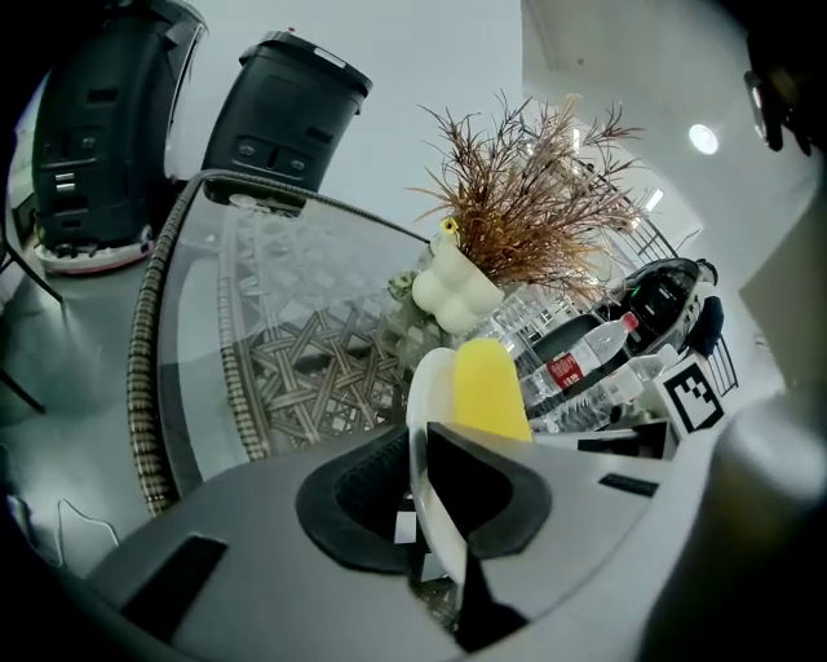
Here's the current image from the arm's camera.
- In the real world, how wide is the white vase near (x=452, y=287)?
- 8.5 centimeters wide.
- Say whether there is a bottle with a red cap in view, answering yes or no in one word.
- Yes
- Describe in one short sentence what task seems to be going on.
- A gripper is holding a white, plate-like object with a yellow item beside it over a glass-topped table.
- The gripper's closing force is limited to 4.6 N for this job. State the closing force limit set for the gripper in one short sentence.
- The gripper's closing force is limited to 4.6 N.
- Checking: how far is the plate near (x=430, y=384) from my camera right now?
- 12.6 centimeters, roughly.
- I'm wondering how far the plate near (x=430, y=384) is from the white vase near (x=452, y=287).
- Somewhere around 11.6 centimeters.
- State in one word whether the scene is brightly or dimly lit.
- Brightly
